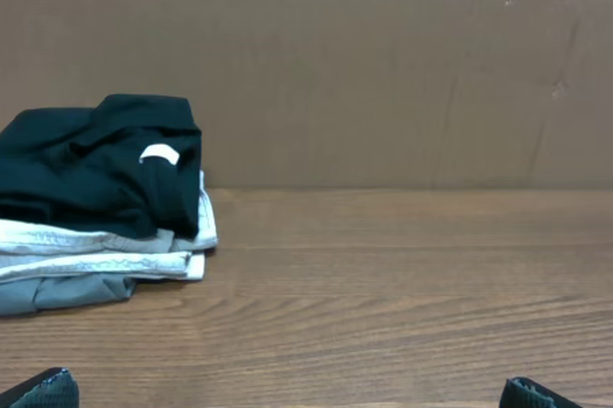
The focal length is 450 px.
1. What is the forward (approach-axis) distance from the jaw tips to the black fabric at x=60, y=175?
Estimated 31.5 cm.
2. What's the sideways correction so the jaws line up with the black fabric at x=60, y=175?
21.1 cm to the left.
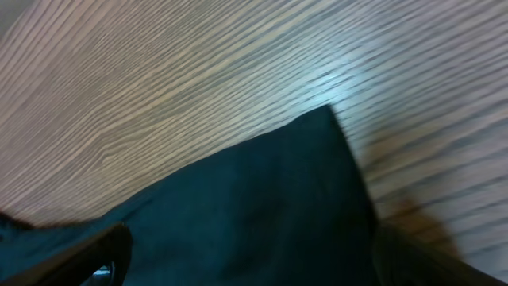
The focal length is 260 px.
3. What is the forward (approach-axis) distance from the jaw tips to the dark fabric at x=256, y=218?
Estimated 6.3 cm.
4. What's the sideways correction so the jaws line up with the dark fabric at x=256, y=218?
0.3 cm to the right.
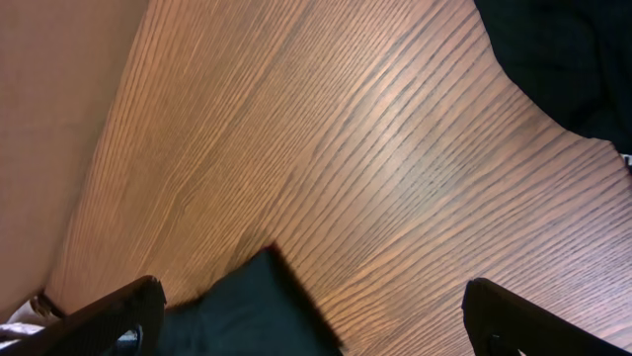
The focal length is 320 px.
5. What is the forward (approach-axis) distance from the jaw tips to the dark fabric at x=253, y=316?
Estimated 22.9 cm.
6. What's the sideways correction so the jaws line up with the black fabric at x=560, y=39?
16.8 cm to the right.
